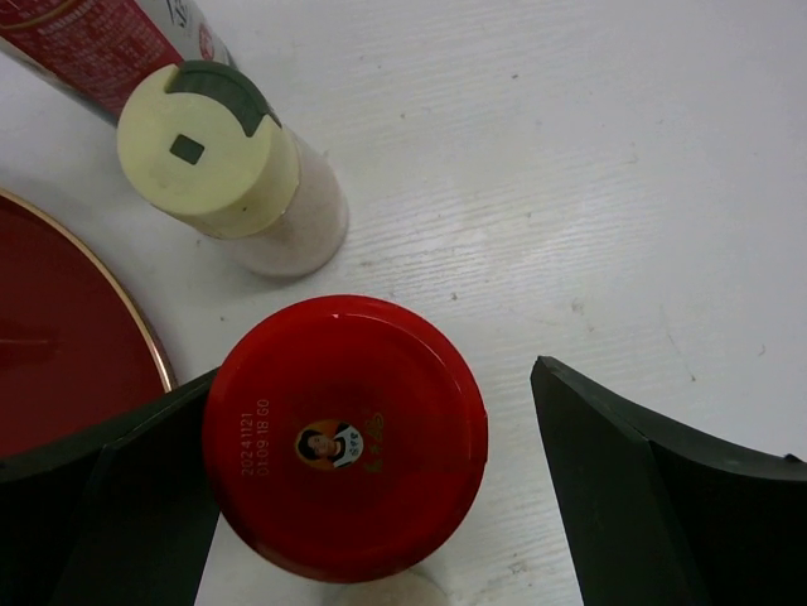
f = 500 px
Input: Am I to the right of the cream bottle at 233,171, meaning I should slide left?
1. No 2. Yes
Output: 2
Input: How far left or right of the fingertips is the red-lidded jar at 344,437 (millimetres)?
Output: left by 9 mm
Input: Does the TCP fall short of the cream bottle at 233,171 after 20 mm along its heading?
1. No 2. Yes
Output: 2
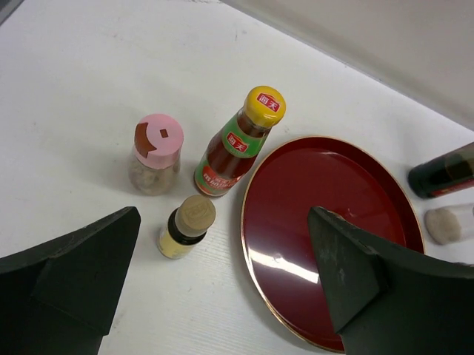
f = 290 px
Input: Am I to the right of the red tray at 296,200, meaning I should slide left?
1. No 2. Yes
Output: 1
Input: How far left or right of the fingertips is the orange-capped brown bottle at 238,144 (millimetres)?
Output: right by 11 mm
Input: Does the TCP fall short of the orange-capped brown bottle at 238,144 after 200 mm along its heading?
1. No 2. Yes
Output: 1
